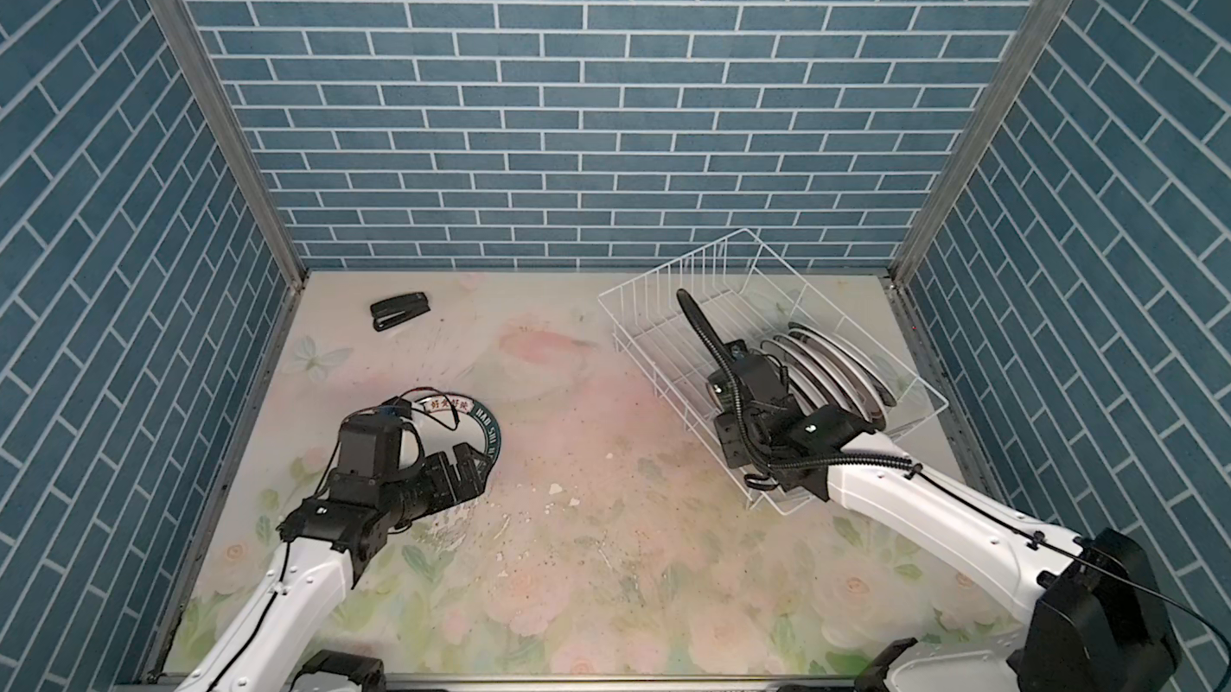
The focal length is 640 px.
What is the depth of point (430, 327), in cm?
114.2
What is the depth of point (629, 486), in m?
0.955
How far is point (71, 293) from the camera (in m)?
0.710
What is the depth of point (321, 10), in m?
0.890
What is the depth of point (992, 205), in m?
1.011
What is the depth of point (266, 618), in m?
0.493
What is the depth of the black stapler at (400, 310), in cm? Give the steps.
Real size ≈ 11.0 cm
Edges: (370, 320), (430, 300)
Size in pixels = sqrt((430 - 370)^2 + (320 - 300)^2) = 63 px
Distance from the camera = focal length * real size / size in pixels = 640 * 11.0 / 63 = 111.7 cm
